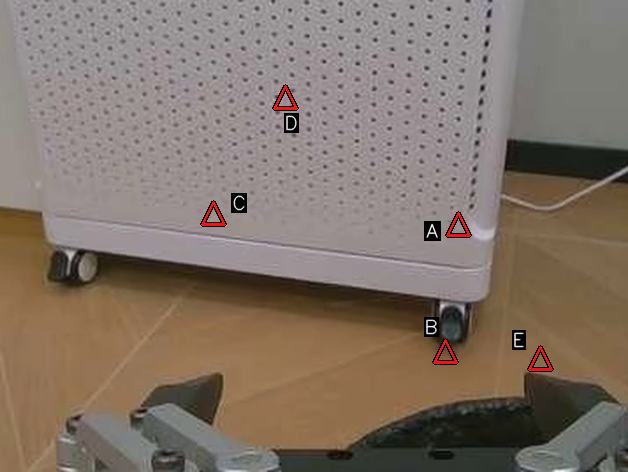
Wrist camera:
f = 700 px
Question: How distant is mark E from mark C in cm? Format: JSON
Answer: {"result_cm": 39.8}

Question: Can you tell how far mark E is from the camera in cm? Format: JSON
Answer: {"result_cm": 75.0}

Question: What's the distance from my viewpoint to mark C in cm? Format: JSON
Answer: {"result_cm": 79.1}

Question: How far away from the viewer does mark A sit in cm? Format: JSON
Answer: {"result_cm": 70.7}

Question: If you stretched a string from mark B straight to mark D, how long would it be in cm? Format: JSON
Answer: {"result_cm": 32.6}

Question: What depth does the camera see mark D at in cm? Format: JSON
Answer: {"result_cm": 69.9}

